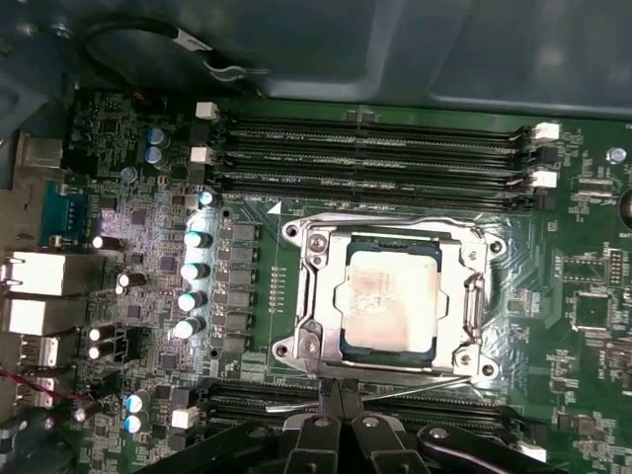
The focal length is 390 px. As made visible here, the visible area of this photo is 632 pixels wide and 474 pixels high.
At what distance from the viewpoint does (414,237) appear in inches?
7.02

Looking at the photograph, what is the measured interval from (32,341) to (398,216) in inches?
6.91

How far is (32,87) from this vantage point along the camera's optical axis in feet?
0.449

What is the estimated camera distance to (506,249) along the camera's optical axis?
181 millimetres

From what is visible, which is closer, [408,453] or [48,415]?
[408,453]

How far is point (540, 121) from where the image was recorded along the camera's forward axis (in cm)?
18.1

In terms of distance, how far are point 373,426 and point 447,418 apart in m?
0.085

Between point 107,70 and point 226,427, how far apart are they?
16.2 cm

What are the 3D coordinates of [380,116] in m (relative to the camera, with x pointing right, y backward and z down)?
(0.031, -0.186, -0.060)

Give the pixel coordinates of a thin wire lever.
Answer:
(434, 384)

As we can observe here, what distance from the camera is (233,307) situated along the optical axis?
0.602 ft

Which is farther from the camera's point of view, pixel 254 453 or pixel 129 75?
pixel 129 75

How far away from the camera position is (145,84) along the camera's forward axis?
0.183 metres

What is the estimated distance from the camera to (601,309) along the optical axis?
178 millimetres

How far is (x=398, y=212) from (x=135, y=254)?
127 millimetres

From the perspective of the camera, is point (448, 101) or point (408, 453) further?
point (448, 101)

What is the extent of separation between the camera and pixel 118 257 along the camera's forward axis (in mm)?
190

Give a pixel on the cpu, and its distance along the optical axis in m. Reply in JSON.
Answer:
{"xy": [390, 300], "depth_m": 0.175}

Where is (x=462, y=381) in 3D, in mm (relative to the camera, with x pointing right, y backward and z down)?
(67, -177, 63)
